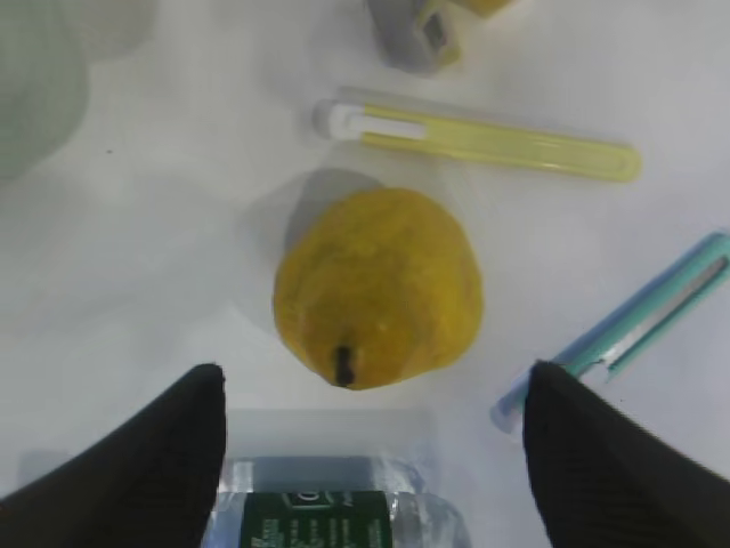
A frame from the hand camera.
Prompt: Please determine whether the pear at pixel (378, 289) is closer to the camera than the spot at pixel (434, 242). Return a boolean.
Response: true

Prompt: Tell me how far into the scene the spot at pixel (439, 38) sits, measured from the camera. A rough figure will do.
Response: 218 mm

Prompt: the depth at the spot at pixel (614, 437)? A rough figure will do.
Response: 88 mm

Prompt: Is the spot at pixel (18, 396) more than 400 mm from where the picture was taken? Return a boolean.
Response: false

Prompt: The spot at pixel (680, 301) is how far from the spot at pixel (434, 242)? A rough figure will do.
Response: 130 mm

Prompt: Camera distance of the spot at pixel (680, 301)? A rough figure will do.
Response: 242 mm

